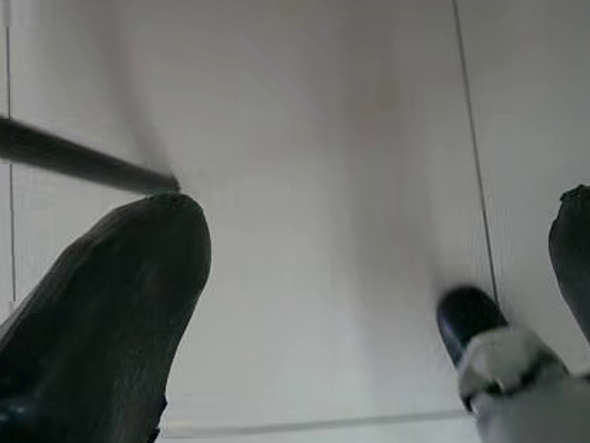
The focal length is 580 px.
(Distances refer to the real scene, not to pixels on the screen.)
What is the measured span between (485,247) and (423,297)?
0.279 feet

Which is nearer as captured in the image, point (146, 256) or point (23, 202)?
point (146, 256)

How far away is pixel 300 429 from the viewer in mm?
646

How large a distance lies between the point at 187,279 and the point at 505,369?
278 mm

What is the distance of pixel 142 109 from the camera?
69.8 cm

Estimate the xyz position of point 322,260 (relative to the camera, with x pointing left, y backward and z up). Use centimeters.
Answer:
(-3.1, -64.5, -4.3)

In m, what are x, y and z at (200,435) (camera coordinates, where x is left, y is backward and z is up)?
(0.103, -0.665, -0.235)

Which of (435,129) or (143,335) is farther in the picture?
(435,129)

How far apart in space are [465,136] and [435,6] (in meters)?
0.158

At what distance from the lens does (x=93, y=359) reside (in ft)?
0.218

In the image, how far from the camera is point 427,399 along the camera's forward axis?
61.7 centimetres

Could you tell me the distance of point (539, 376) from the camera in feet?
1.024

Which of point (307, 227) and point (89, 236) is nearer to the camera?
point (89, 236)

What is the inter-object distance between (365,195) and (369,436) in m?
0.260

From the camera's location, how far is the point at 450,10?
643 millimetres

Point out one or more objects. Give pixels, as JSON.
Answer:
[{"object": "tiled floor", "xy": [303, 60]}, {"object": "dark table leg", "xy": [0, 136]}]

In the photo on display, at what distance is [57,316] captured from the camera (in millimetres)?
67

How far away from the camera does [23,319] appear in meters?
0.067
